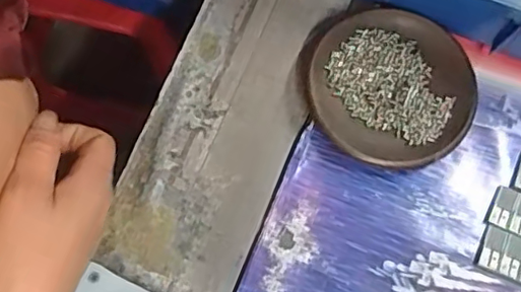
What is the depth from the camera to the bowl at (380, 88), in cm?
39.2
